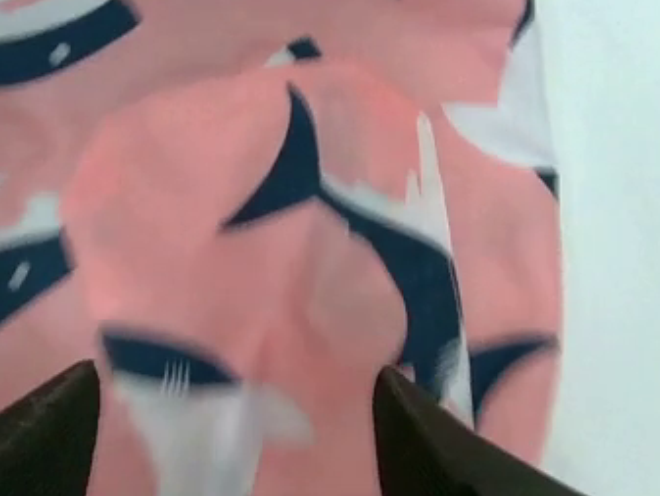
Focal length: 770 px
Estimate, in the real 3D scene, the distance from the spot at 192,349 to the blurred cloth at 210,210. about 4.1 cm
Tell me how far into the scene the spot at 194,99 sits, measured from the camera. about 22.2 cm
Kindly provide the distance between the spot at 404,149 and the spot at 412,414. about 13.4 cm
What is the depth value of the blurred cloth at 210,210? about 22.3 cm
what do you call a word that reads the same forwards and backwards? It's called a palindrome.
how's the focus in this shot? Soft and blurry
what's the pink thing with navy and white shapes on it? It's a piece of printed fabric, with what look like shark shapes on it.
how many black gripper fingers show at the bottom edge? Two black fingers are visible.
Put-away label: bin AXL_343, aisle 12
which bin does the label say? AXL_343
